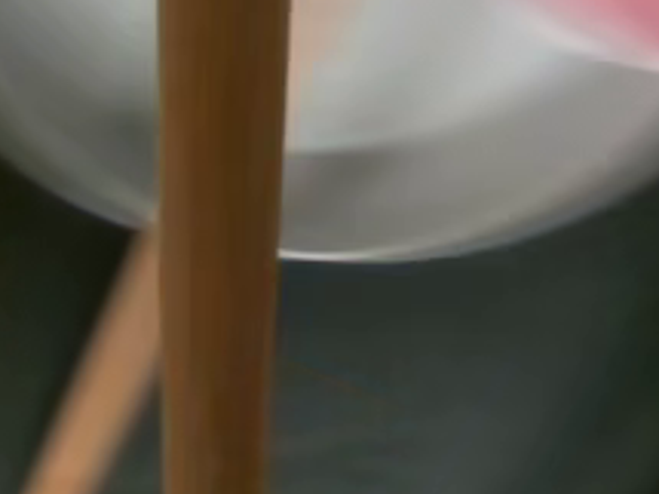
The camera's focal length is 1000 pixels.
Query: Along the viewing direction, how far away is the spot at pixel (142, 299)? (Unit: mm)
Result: Approximately 232 millimetres
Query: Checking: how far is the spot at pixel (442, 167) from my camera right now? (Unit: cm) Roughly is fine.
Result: Approximately 22 centimetres
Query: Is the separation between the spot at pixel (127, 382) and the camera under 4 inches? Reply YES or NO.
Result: NO
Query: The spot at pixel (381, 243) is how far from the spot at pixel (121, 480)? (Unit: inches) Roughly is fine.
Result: Approximately 4 inches
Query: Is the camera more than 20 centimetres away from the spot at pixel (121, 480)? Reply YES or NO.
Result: YES
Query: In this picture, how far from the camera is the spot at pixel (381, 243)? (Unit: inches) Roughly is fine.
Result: Approximately 8 inches
